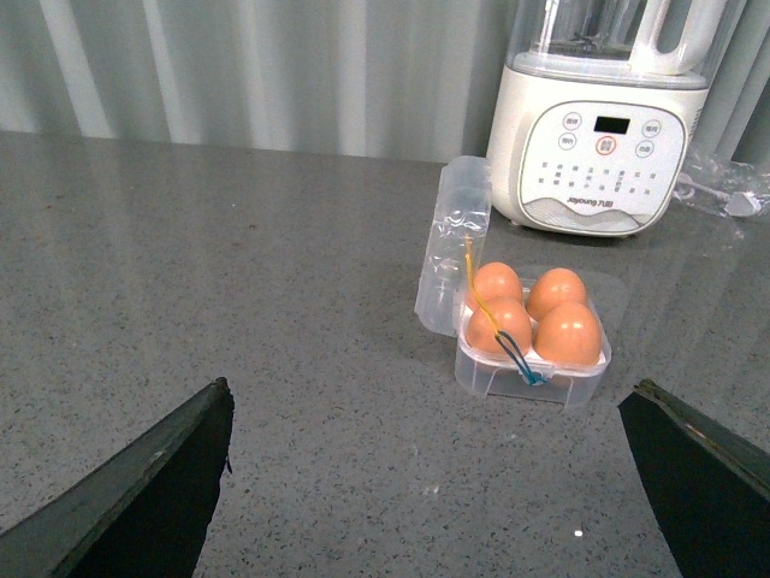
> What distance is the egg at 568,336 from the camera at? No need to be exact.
About 31 centimetres.
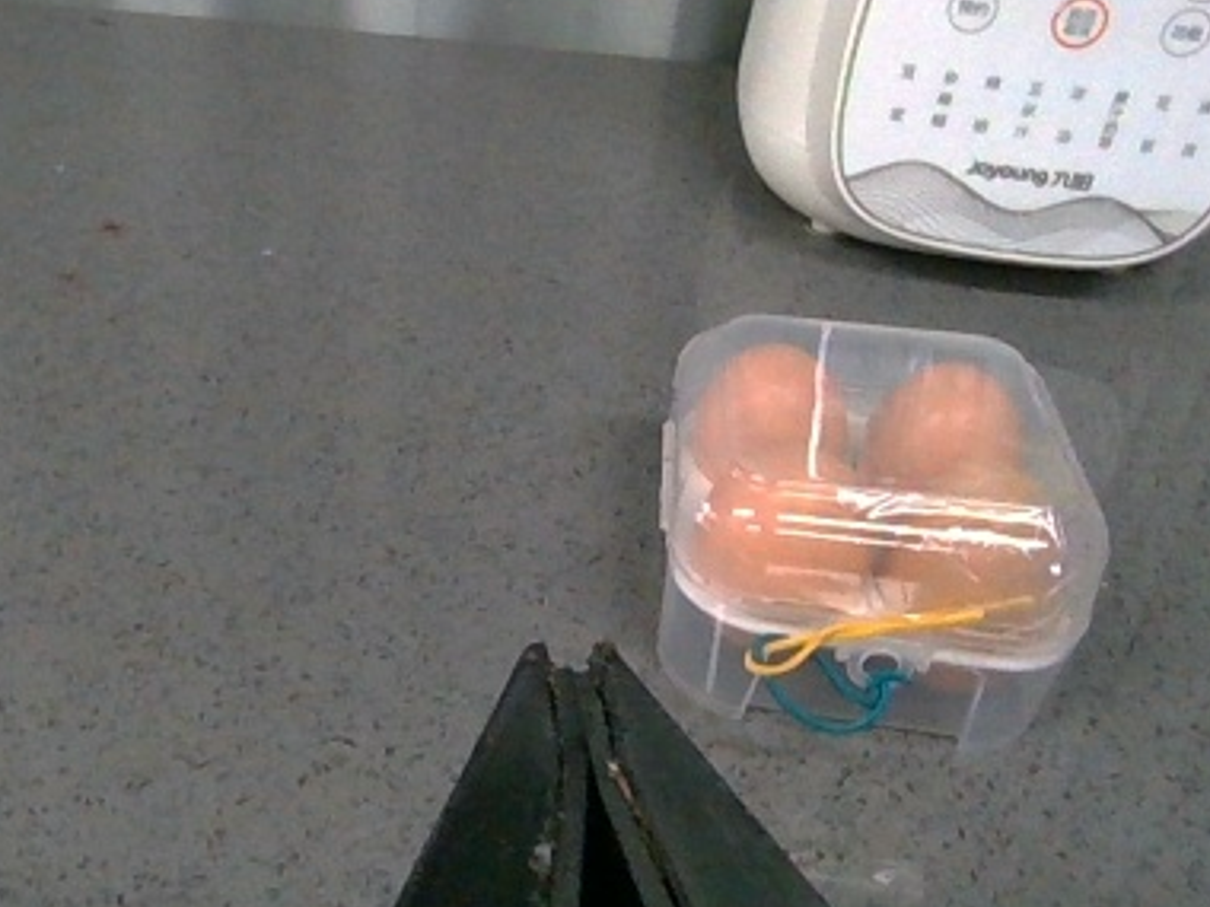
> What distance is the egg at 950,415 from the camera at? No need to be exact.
About 33 centimetres.
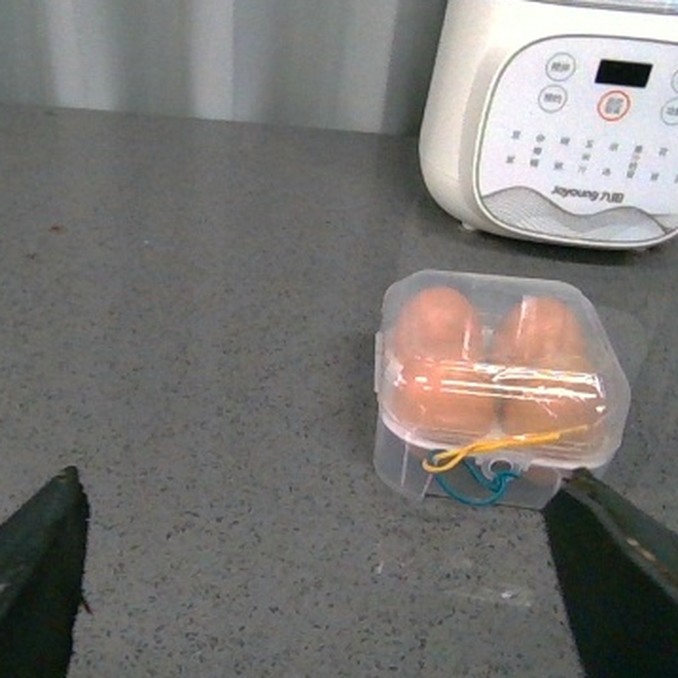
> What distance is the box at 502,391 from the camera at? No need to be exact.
About 30 centimetres.
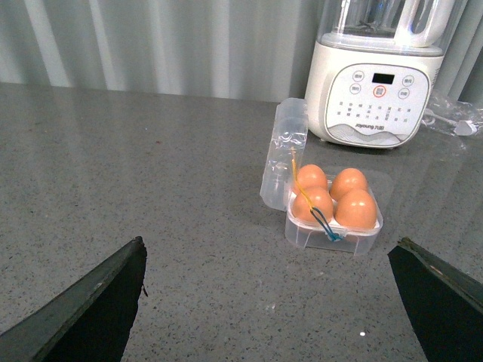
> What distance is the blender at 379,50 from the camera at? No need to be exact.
About 45 centimetres.
